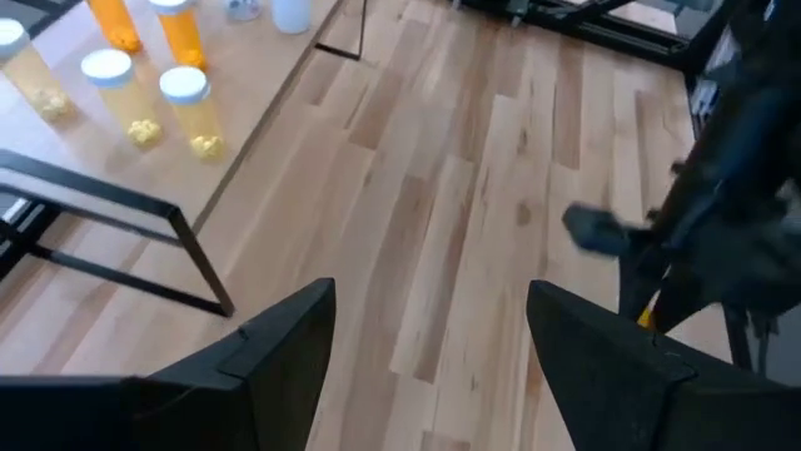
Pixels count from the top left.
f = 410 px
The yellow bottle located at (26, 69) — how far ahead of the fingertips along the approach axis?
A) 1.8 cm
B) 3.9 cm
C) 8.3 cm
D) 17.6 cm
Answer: D
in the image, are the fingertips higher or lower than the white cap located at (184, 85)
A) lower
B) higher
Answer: A
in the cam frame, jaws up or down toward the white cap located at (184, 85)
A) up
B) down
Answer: A
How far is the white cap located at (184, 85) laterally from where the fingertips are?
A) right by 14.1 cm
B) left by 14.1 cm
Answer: B
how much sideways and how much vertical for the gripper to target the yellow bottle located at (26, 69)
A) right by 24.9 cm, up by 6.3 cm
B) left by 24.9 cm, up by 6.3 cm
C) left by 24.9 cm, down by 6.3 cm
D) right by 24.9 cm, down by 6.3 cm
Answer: B
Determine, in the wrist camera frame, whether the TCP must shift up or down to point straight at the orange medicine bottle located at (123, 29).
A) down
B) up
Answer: B
